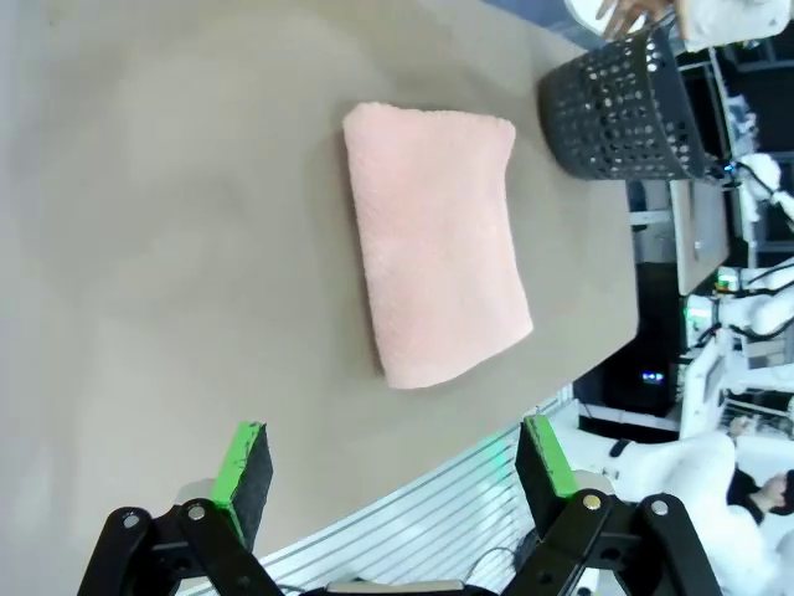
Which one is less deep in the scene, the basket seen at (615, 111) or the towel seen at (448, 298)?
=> the towel
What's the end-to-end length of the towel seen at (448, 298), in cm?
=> 24.5 cm
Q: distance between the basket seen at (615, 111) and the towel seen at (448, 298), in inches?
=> 14.2 in
